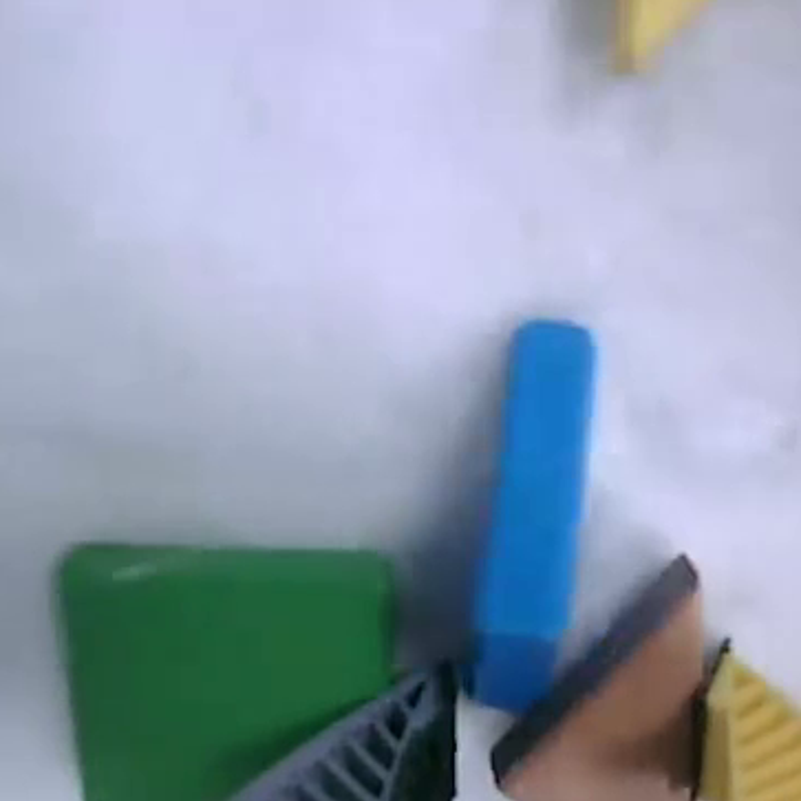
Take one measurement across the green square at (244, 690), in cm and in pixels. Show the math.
True size ≈ 3.4 cm
Edge pixels: (71, 690), (378, 690)
Apparent size = 378 − 71 = 307 px
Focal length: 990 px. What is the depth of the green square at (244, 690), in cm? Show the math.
Distance = focal length × true size / apparent size = 990 × 3.4 / 307 = 11.0 cm
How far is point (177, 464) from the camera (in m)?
0.110
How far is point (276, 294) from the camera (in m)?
0.103
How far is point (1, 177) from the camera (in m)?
0.099
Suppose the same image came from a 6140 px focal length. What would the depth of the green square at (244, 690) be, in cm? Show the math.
Distance = focal length × true size / apparent size = 6140 × 3.4 / 307 = 68.0 cm
